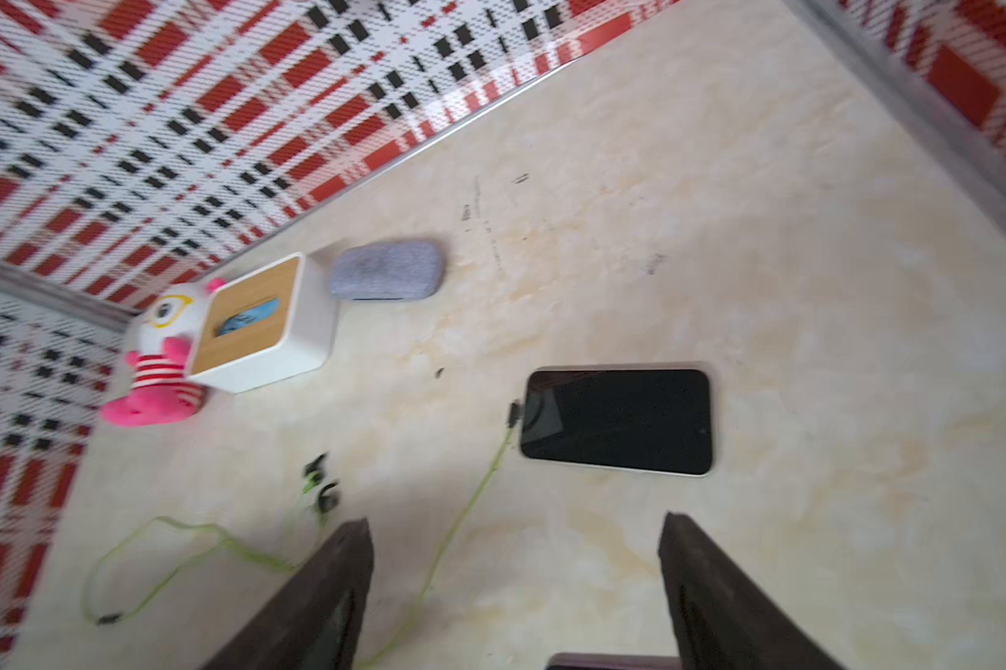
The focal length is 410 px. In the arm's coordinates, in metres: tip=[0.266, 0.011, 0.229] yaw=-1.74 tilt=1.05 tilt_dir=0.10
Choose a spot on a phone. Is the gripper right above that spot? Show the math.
Phone: pixel (613, 418)
Where the gripper would land: (652, 570)
Gap right in the picture ~ -0.012 m
Gap up in the picture ~ 0.095 m
Picture right, in the arm's axes = (cos(yaw), sin(yaw)) = (cos(-1.74), sin(-1.74)) = (-0.168, -0.986)
Picture up, in the arm's axes = (-sin(yaw), cos(yaw)) = (0.986, -0.168)
Move = gap right * picture right + gap up * picture up = -0.012 * (-0.168, -0.986) + 0.095 * (0.986, -0.168) = (0.096, -0.004) m
Goal = tip + move = (0.266, 0.011) + (0.096, -0.004) = (0.362, 0.007) m
Distance to move = sqrt(0.096**2 + (-0.004)**2) = 0.096 m
Lined up (within 0.02 m)? 0.096 >= 0.02, so no
